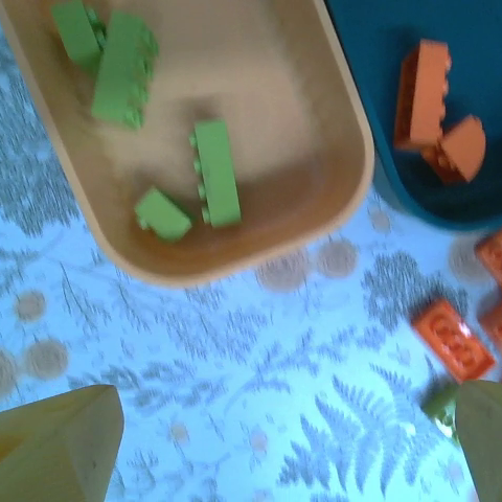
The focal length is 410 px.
Would shifting the gripper slightly leftward, as seen by the camera, bring it nearer to the orange brick @ (440, 326)?
No

In a copy of this image mirrored left-to-right, is the lime green studded plastic brick @ (157, 213) to the left or right of the orange brick @ (440, 326)?
Right

